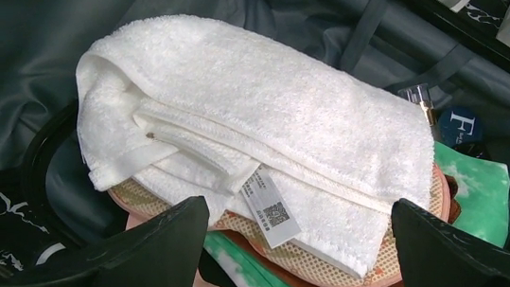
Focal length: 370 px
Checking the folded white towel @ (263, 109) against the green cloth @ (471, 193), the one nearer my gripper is the folded white towel.
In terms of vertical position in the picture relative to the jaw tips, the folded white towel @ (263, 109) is further up.
